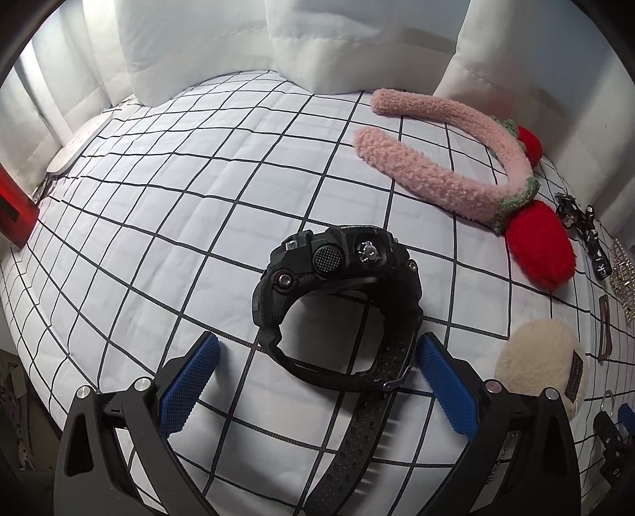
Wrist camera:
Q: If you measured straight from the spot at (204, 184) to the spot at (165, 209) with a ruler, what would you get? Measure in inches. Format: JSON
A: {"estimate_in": 1.3}
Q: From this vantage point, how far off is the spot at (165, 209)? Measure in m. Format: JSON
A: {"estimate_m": 0.148}
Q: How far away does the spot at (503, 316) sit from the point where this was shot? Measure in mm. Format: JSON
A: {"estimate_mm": 115}
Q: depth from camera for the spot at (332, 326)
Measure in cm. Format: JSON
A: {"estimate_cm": 11.6}
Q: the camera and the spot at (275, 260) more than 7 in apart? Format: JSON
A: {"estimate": false}
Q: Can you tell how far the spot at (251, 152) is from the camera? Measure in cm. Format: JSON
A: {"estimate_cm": 16.9}
